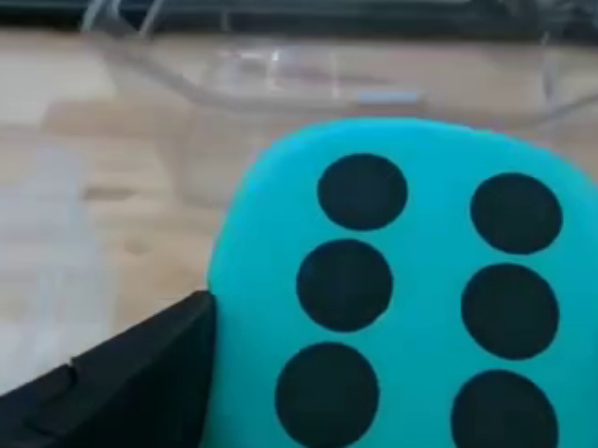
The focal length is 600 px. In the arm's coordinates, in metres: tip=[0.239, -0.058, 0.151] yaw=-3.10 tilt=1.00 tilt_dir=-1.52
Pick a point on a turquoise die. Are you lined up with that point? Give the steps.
Turquoise die: pixel (419, 326)
Where the gripper would land, going straight down: (415, 317)
Offset right in the picture ≈ 0.000 m
Offset up in the picture ≈ -0.006 m
Picture right, in the arm's axes = (cos(yaw), sin(yaw)) = (cos(-3.10), sin(-3.10)) = (-0.999, -0.042)
Picture up, in the arm's axes = (-sin(yaw), cos(yaw)) = (0.042, -0.999)
Move = offset right × picture right + offset up × picture up = 0.000 × (-0.999, -0.042) + (-0.006) × (0.042, -0.999) = (0.000, 0.006) m
New position = tip + move = (0.239, -0.058) + (0.000, 0.006) = (0.239, -0.052) m
Distance to move = √(0.000² + 0.006²) = 0.006 m
Lined up (within 0.02 m)? 0.006 < 0.02, so yes
